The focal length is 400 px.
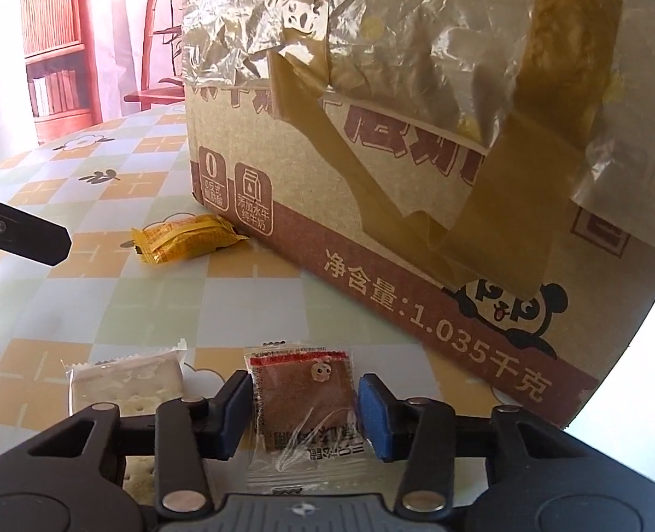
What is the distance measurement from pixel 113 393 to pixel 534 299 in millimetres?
156

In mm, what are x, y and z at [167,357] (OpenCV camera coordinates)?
(-64, 36, 152)

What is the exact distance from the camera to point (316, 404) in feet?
0.439

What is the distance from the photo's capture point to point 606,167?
0.103 meters

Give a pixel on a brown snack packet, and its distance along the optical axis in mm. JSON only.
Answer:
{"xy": [303, 393], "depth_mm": 135}

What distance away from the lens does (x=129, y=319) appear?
19.6 centimetres

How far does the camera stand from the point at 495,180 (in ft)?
0.346

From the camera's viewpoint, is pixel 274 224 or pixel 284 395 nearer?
pixel 284 395

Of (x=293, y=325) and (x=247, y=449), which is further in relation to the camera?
(x=293, y=325)

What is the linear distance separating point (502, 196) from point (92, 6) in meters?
0.972

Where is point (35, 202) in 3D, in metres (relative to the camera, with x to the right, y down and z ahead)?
(-0.267, -0.063, 0.303)

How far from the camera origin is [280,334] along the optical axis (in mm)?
197

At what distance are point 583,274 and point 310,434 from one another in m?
0.110

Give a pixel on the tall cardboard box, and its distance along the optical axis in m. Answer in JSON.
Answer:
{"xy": [415, 197], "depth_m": 0.162}

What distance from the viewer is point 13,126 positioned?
1050 mm

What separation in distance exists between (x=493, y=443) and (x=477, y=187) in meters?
0.064

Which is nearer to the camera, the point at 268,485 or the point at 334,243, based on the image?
the point at 268,485

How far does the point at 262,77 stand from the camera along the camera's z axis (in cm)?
19.0

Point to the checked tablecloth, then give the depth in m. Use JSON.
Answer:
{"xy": [49, 377], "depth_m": 0.158}

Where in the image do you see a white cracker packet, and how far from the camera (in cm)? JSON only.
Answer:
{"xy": [126, 383], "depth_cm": 12.8}

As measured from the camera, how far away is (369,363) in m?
0.184
